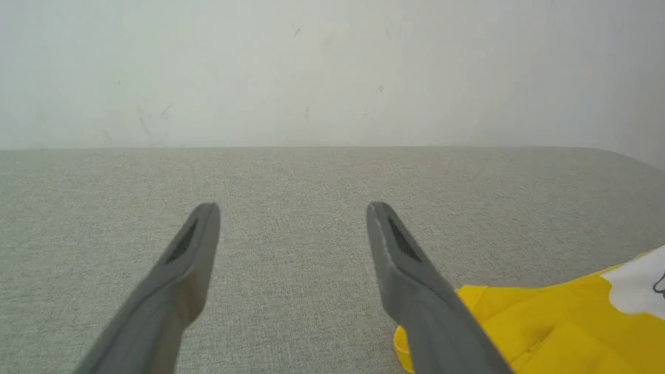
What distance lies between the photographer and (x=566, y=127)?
2.517ft

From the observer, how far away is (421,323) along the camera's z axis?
0.071 m

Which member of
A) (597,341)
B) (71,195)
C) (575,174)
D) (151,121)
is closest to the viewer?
(597,341)

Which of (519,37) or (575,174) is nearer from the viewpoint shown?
(575,174)

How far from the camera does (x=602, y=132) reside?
0.804m

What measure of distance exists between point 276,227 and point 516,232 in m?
0.203

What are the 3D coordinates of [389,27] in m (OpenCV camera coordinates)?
(0.088, -0.246, 0.555)

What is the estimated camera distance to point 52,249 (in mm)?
251

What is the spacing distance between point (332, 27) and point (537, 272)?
41.8cm

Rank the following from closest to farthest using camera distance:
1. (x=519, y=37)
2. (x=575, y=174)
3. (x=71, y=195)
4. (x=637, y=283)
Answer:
(x=637, y=283)
(x=71, y=195)
(x=575, y=174)
(x=519, y=37)

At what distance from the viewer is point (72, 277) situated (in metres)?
0.233

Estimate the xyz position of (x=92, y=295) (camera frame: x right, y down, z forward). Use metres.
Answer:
(-0.151, 0.069, 0.223)

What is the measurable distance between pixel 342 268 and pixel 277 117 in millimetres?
380

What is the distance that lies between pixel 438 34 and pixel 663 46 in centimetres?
50.0

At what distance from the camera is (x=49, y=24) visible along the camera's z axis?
0.432 meters

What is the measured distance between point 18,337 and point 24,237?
9.8 cm

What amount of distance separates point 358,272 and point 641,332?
0.565 ft

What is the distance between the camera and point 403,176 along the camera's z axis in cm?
38.6

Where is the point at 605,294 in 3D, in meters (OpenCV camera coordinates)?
(0.177, 0.070, 0.251)

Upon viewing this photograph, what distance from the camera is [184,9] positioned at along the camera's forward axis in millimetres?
466

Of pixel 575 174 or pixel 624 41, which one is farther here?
pixel 624 41

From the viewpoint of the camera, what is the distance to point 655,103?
80.0 cm

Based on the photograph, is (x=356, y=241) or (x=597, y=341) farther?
(x=356, y=241)
